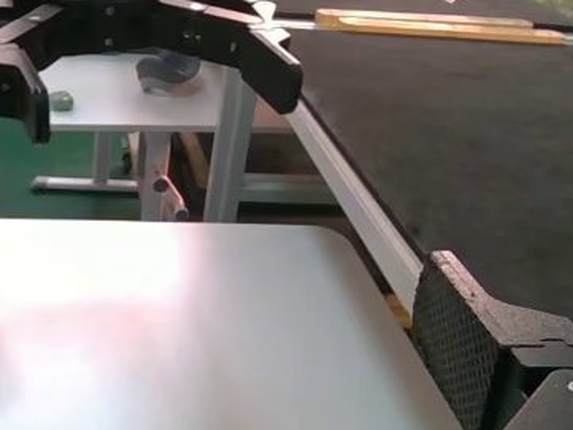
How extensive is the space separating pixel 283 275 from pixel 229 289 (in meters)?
0.078

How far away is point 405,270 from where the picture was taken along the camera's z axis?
1.899 feet

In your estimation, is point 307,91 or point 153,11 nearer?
point 153,11

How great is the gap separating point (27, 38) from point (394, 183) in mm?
459

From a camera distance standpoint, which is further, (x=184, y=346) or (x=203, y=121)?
(x=203, y=121)

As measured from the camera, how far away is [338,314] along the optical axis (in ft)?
2.724

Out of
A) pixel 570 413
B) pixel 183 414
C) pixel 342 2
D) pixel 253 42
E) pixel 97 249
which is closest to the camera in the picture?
pixel 570 413

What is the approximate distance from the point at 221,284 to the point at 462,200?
303mm

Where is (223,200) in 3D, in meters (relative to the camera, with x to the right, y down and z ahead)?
(-0.115, -0.025, 1.220)

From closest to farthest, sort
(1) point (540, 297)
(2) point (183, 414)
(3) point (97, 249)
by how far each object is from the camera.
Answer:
(1) point (540, 297)
(2) point (183, 414)
(3) point (97, 249)

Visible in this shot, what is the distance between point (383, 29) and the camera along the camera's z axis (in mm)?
1123

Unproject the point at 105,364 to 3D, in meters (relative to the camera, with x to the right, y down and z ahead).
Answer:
(-0.185, 0.153, 0.687)

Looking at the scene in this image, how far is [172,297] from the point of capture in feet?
2.619

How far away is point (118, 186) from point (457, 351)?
7.501 ft

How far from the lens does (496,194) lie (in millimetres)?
688

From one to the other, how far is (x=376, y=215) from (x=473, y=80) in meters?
0.404

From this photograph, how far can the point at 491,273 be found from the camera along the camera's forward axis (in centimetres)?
56.9

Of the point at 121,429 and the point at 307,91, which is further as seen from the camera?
the point at 307,91

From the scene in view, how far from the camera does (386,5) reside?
1.294 m

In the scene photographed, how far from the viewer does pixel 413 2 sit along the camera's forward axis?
1332 millimetres

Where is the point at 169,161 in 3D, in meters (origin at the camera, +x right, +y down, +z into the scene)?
(-0.255, -0.116, 1.480)

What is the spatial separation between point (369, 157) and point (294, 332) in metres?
0.213

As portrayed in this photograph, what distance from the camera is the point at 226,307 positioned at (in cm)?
80.2
